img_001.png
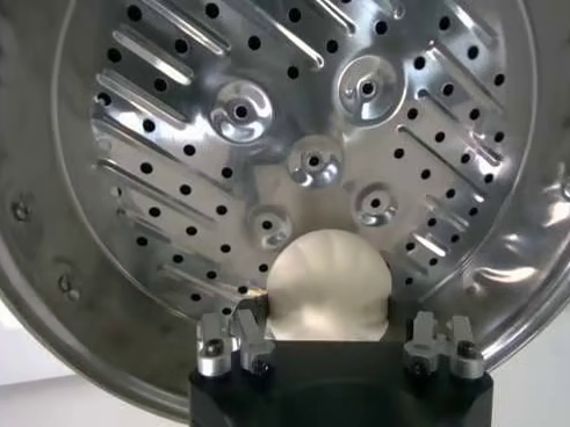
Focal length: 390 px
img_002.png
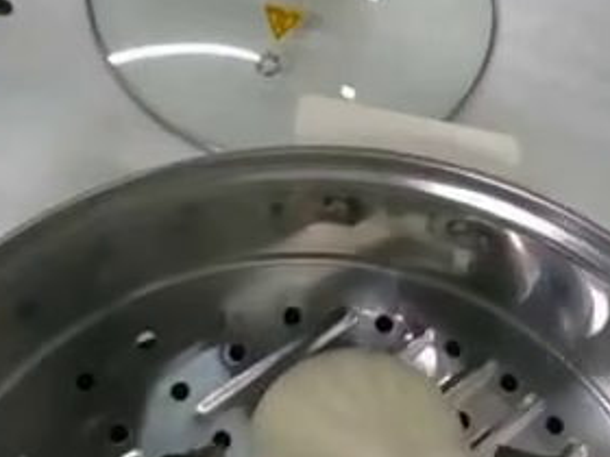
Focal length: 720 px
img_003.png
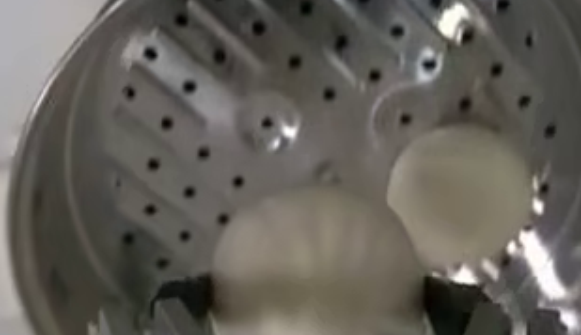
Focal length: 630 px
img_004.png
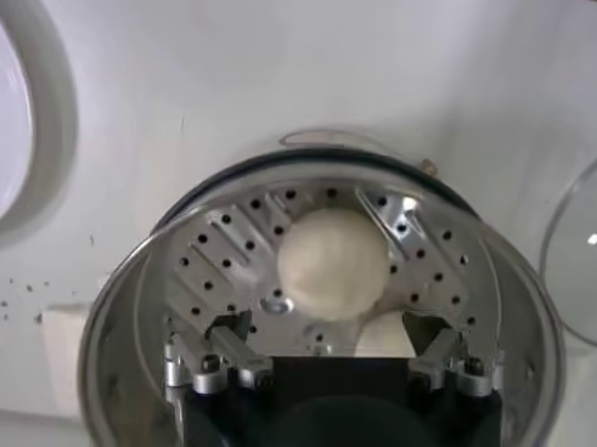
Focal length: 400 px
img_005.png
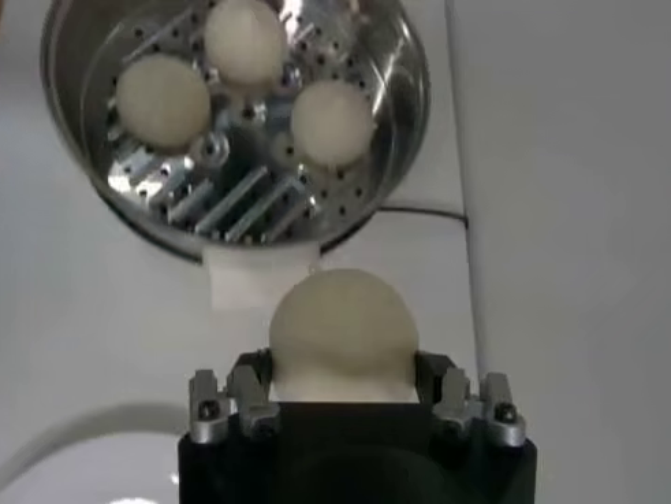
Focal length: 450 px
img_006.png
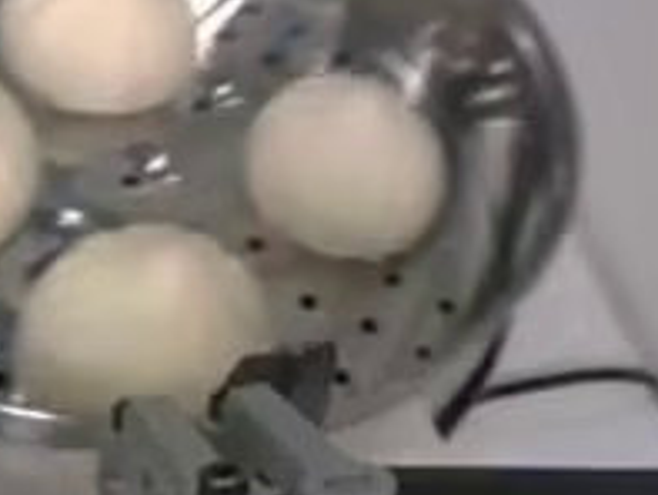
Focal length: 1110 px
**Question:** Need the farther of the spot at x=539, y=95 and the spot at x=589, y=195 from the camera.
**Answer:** The spot at x=589, y=195.

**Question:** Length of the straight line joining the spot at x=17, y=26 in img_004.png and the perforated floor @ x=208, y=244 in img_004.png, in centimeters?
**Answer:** 27.5 centimetres.

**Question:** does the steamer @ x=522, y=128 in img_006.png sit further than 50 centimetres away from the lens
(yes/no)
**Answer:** No.

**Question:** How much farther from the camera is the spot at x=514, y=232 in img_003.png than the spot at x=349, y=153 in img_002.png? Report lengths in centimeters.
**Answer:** 9.9 centimetres.

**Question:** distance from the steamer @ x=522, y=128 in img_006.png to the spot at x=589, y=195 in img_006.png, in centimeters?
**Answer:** 29.0 centimetres.

